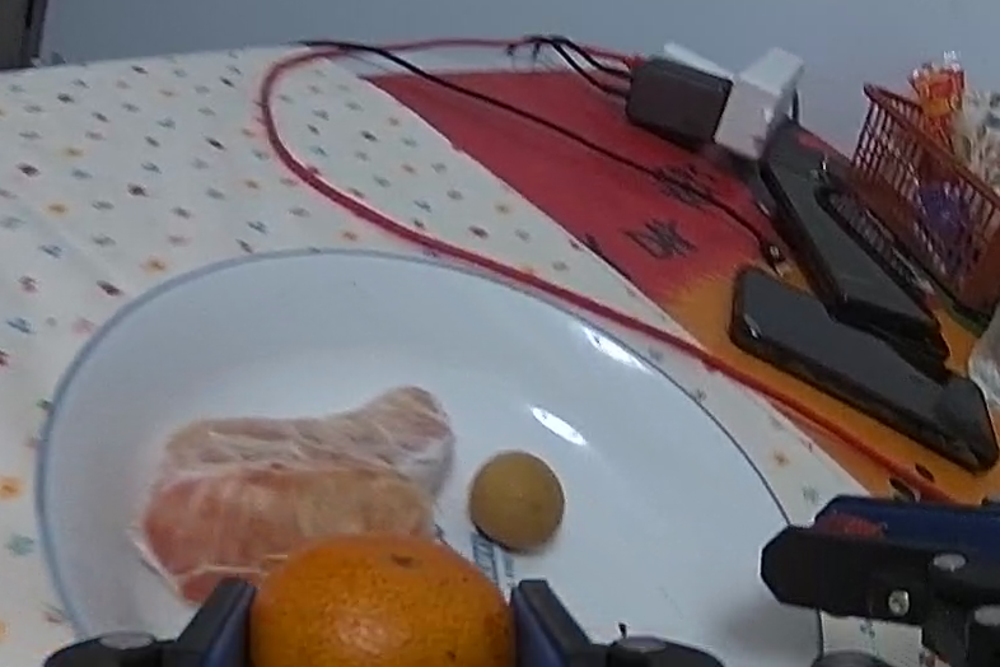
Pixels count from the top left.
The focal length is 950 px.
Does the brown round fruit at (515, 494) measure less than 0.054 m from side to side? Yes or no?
Yes
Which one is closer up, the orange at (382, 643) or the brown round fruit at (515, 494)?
The orange is the nearer one.
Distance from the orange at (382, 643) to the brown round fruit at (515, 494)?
That's roughly 0.14 m.
